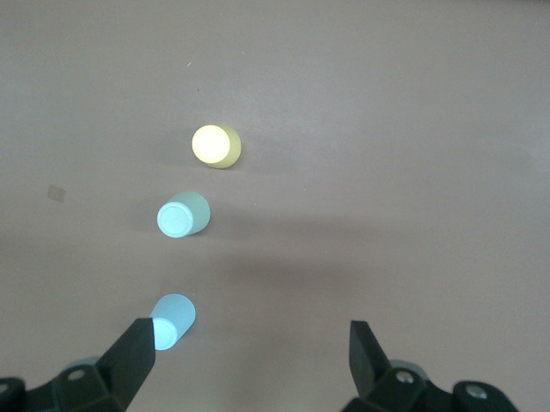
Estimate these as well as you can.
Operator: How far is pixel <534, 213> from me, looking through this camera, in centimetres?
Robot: Somewhere near 59.0 centimetres.
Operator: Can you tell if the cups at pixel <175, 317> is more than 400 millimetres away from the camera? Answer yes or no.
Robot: yes
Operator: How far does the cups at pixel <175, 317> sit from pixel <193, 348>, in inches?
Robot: The distance is about 4.4 inches.
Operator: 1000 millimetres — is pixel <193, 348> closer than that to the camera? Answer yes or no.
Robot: yes
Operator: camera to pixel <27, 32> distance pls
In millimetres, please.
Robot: It's about 549 millimetres away.
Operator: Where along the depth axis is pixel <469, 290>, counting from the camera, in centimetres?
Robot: That's 61.1 centimetres.
